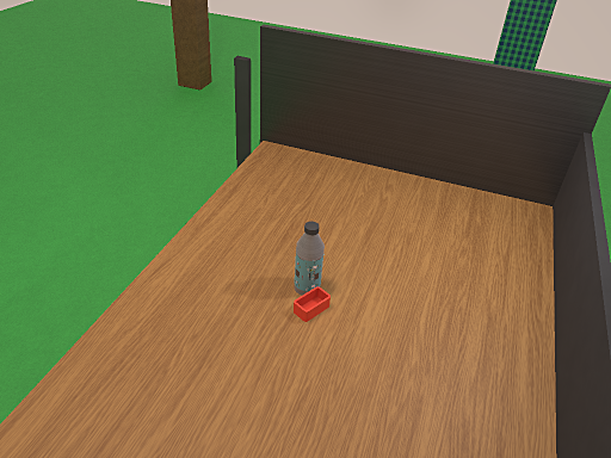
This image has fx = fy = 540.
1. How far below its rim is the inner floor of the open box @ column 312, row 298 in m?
0.025
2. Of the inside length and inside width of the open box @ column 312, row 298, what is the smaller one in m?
0.033
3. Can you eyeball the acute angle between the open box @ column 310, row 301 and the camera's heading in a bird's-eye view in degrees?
45
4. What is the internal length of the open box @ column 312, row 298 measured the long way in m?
0.065
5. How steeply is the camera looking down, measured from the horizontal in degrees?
37
